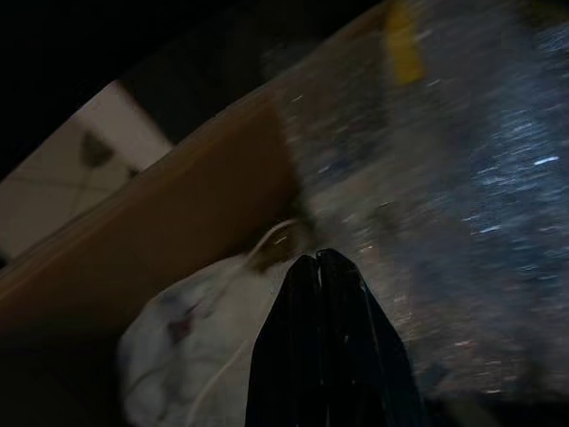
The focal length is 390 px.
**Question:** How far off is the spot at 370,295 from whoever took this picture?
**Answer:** 8.8 centimeters.

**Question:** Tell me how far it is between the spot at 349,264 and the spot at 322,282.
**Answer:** 1.1 centimeters.

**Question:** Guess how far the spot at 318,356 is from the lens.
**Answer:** 7.1 centimeters.

